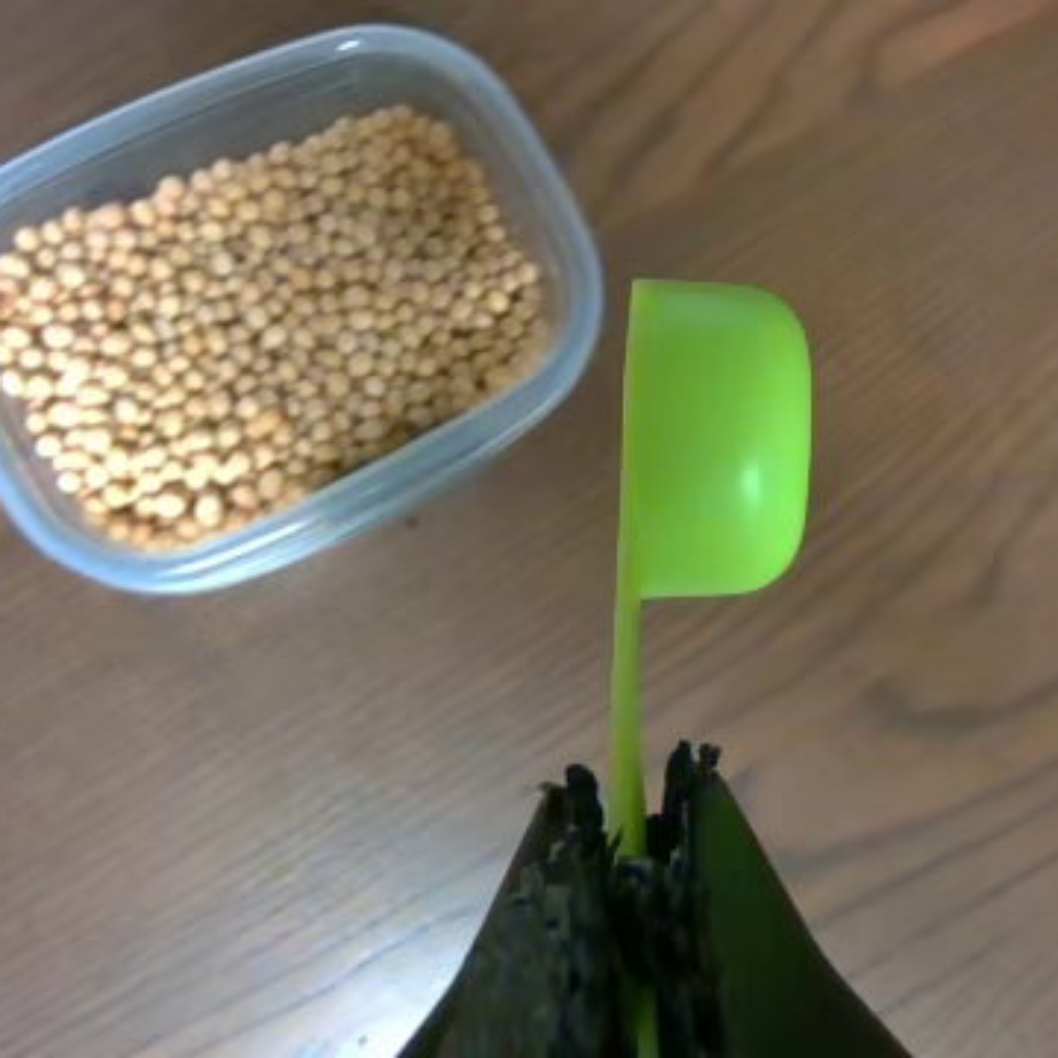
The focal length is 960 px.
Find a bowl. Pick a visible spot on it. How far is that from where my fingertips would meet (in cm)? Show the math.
Where the fingertips would meet: pixel (606, 874), depth: about 9.5 cm
Bowl: pixel (274, 98), depth: about 25.4 cm
Ahead = object depth - fingertip depth = 25.4 - 9.5 = 15.9 cm
Right of the fingertips: about -8.9 cm
Down from the fingertips: about -14.9 cm
Straight-line distance = sqrt(ahead^2 + right^2 + down^2) = sqrt(15.9^2 + (-8.9)^2 + (-14.9)^2) = 23.5 cm
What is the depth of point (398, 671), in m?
0.301
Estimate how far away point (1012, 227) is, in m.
0.356
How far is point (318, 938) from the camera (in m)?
0.287
